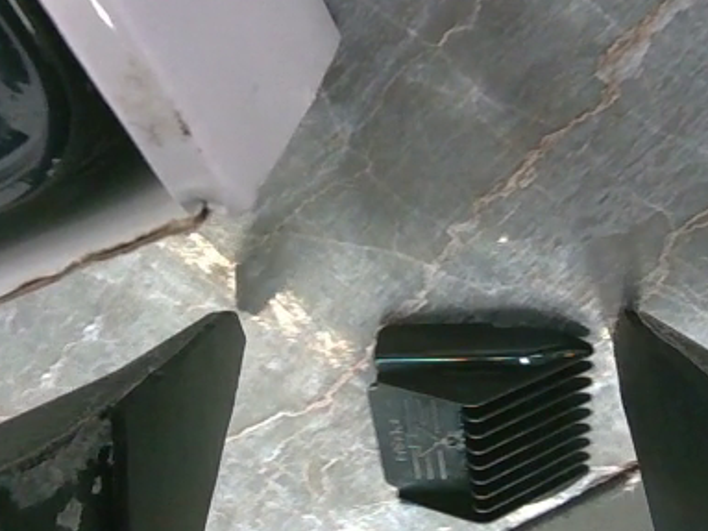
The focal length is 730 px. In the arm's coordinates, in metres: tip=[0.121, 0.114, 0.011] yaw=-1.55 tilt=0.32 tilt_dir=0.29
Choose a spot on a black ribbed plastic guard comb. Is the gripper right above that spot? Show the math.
Black ribbed plastic guard comb: at (481, 407)
Spot straight below the gripper: (429, 321)
Error right in the image ≈ 0.011 m
Error up in the image ≈ -0.012 m
Image right, in the arm's axes = (cos(yaw), sin(yaw)) = (cos(-1.55), sin(-1.55)) = (0.021, -1.000)
Image up, in the arm's axes = (-sin(yaw), cos(yaw)) = (1.000, 0.021)
Move = error right × image right + error up × image up = 0.011 × (0.021, -1.000) + (-0.012) × (1.000, 0.021) = (-0.012, -0.011) m
New position = tip + move = (0.121, 0.114) + (-0.012, -0.011) = (0.109, 0.103) m
Length of the move = √((-0.012)² + (-0.011)²) = 0.016 m
Lined up (within 0.02 m)? 0.016 < 0.02, so yes
